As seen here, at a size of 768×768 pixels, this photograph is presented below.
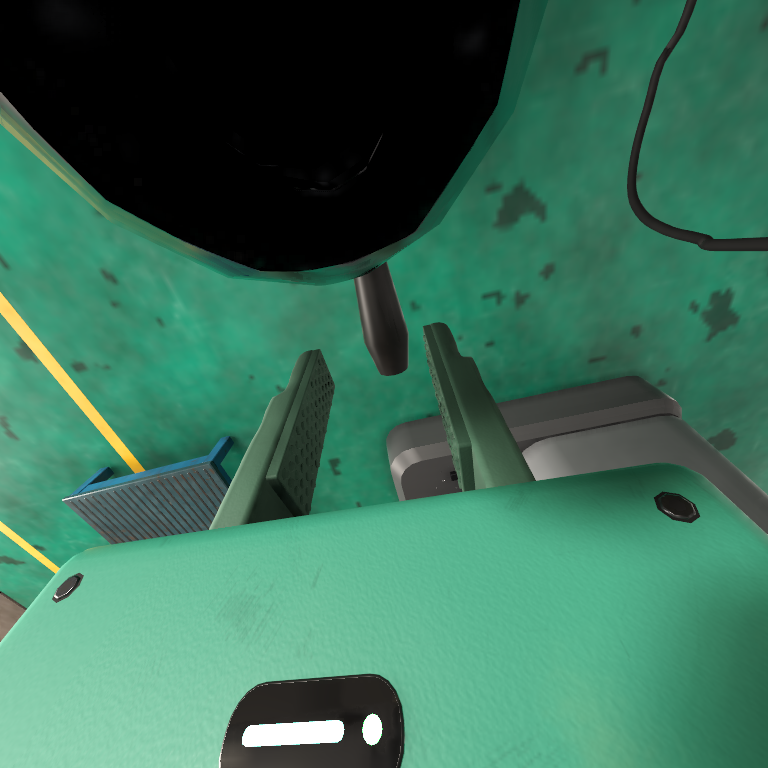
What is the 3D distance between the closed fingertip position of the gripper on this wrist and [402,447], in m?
0.962

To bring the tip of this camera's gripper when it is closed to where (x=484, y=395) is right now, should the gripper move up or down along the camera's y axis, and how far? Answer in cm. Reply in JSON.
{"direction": "down", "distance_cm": 2.1}

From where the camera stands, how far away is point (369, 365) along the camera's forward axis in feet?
3.471

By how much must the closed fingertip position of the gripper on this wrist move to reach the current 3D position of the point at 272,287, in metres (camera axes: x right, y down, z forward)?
(-0.348, -0.286, 0.779)

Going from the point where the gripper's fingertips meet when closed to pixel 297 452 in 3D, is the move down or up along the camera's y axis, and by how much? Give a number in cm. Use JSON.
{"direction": "down", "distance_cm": 3.9}

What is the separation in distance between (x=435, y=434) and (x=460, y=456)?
1035 millimetres

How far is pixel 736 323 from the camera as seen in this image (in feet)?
3.392

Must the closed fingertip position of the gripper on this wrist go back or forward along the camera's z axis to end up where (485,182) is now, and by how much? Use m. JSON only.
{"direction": "forward", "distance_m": 0.671}

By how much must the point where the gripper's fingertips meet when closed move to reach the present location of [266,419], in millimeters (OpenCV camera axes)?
(-35, 30, -48)

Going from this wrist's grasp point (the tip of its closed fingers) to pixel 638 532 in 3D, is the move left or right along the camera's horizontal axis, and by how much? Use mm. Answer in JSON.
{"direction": "right", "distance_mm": 36}

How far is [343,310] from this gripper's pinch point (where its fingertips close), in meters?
0.859

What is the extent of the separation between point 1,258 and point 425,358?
4.316 feet

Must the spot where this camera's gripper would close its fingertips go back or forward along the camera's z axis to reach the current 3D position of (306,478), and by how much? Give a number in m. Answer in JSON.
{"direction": "back", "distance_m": 0.052}

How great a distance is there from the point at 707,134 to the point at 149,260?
5.242ft

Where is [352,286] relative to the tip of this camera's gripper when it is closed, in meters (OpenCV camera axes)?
(-0.096, -0.291, 0.786)

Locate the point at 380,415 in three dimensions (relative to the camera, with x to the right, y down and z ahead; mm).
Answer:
(-14, 124, 1158)

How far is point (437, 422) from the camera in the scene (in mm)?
1133

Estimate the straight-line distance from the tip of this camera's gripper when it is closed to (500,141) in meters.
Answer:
0.940

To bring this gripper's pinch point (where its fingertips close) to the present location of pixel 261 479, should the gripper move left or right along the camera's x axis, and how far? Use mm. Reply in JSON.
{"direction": "left", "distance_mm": 28}

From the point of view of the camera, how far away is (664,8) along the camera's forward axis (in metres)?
0.674
